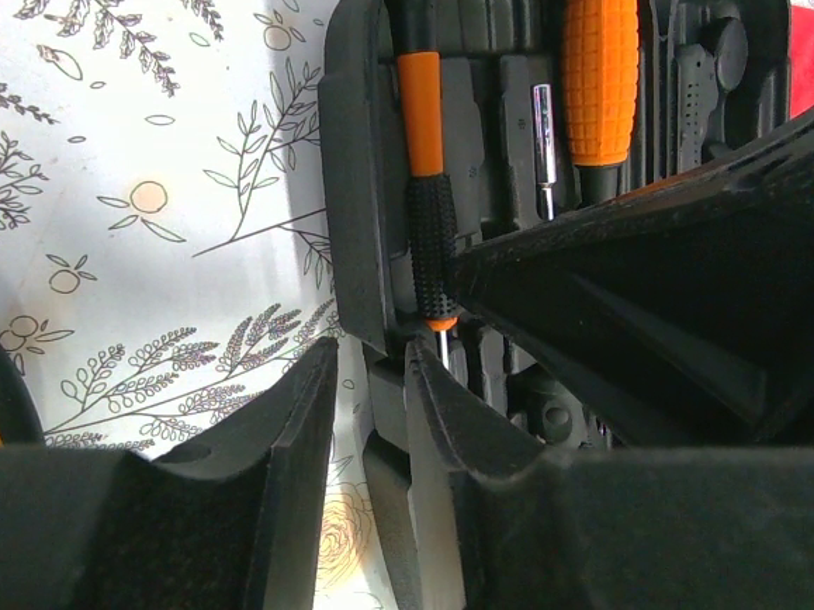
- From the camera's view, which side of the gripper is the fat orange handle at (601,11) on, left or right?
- right
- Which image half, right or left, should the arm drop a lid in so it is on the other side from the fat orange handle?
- left
